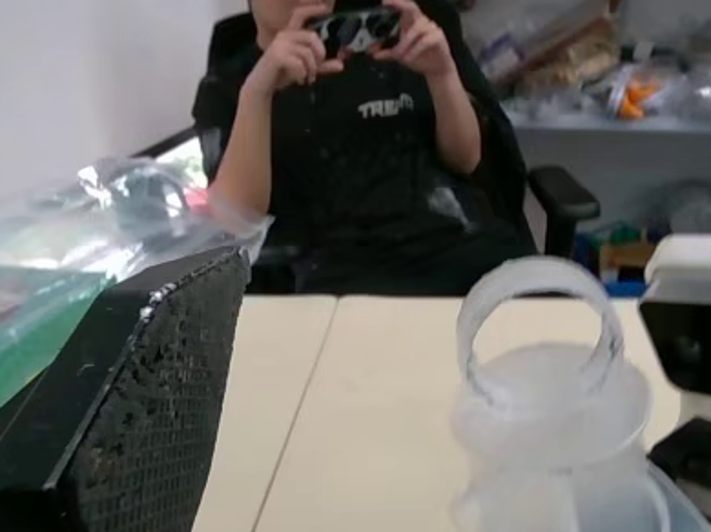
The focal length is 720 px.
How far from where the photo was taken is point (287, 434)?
516 millimetres

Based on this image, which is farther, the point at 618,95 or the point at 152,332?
the point at 618,95

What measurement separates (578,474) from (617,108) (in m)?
1.415

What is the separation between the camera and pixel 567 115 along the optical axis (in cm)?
145.7

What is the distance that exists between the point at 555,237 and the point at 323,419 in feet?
2.011

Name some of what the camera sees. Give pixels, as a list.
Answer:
- person [338, 128]

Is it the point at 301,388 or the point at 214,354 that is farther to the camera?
the point at 301,388

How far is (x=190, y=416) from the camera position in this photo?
0.273 ft

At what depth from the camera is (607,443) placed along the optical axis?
4.88 inches

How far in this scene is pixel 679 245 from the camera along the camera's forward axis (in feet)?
0.654

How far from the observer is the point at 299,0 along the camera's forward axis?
0.990 metres

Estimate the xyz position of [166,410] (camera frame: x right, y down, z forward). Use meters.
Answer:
(-0.019, 0.015, 0.078)

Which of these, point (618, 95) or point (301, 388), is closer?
point (301, 388)

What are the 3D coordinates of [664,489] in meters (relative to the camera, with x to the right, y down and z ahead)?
(0.058, 0.042, 0.132)

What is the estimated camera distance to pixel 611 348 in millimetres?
134

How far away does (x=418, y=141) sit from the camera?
43.13 inches

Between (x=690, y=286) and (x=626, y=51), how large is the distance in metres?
1.503
